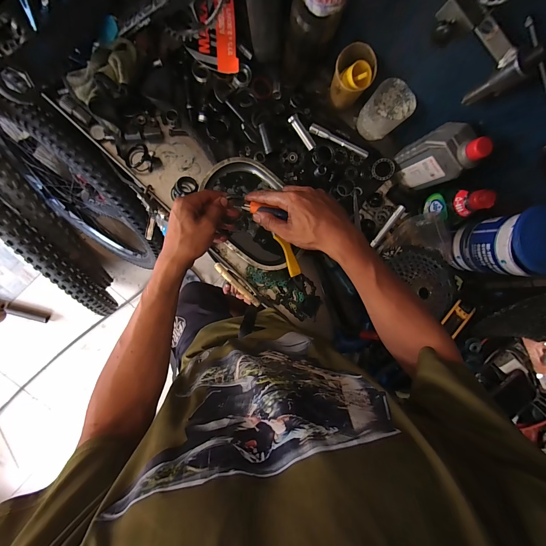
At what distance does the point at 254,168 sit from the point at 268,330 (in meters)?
0.299

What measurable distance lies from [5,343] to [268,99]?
1.550 m

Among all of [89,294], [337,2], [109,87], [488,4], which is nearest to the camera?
[488,4]

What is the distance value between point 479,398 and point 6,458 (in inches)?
74.70

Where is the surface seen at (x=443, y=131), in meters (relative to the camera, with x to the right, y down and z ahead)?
(0.273, -0.227, 0.437)

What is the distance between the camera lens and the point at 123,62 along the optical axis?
0.427 m

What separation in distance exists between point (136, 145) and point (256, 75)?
25.8 cm

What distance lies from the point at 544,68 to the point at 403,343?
35.6cm

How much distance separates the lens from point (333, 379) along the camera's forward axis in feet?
1.049

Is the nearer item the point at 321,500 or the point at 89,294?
the point at 321,500

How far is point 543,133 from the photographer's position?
0.370 metres

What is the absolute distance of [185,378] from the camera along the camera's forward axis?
393 mm

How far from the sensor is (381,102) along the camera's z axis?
1.674ft

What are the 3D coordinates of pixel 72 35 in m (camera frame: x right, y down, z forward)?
(-0.309, -0.367, 0.421)

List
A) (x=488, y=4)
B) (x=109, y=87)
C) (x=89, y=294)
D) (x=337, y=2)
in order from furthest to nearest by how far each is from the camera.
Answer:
(x=89, y=294)
(x=109, y=87)
(x=337, y=2)
(x=488, y=4)

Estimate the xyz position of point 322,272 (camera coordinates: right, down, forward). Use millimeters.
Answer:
(101, -1, 552)

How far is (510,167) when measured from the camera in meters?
0.434

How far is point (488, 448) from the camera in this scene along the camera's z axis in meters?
0.220

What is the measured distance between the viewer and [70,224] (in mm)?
1163

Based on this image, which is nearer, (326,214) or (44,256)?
(326,214)

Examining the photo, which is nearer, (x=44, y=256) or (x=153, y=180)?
(x=153, y=180)

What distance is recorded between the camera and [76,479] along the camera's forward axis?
0.253m

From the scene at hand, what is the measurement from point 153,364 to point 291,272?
270mm
